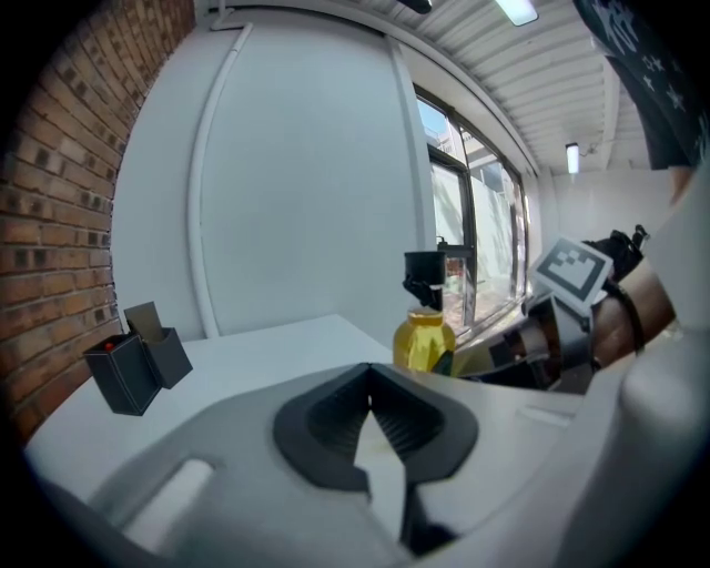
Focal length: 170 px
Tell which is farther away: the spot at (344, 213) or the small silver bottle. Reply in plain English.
I can't answer that: there isn't a small silver bottle in the photo.
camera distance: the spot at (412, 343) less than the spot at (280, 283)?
Yep
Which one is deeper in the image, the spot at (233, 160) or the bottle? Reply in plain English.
The spot at (233, 160) is deeper.
